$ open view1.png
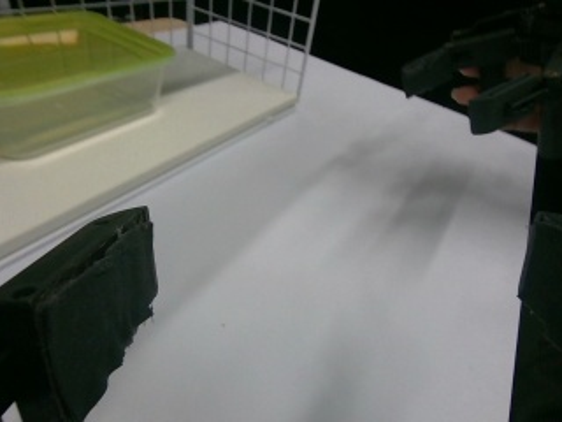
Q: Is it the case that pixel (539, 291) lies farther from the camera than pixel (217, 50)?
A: no
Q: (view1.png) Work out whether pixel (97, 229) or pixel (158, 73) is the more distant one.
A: pixel (158, 73)
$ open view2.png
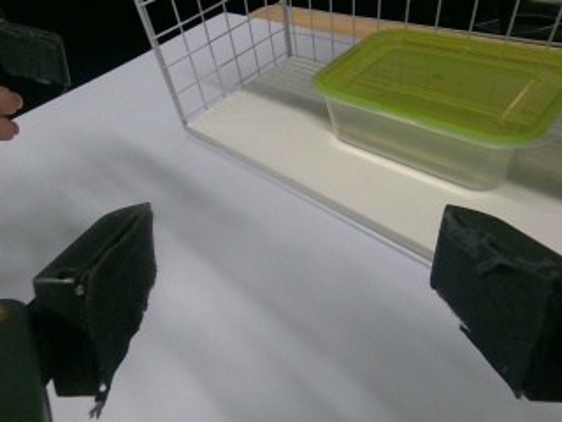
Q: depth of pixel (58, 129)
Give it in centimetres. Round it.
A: 42
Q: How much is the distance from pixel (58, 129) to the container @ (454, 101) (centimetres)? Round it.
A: 41
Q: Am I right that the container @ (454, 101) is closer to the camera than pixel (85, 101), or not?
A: yes
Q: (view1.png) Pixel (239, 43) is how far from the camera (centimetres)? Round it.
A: 54
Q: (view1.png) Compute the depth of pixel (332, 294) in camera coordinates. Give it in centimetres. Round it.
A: 23
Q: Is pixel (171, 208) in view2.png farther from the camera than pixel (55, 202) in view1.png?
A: yes
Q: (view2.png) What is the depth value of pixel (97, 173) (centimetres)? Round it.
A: 35
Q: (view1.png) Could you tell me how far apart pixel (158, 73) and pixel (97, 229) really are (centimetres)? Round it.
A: 25
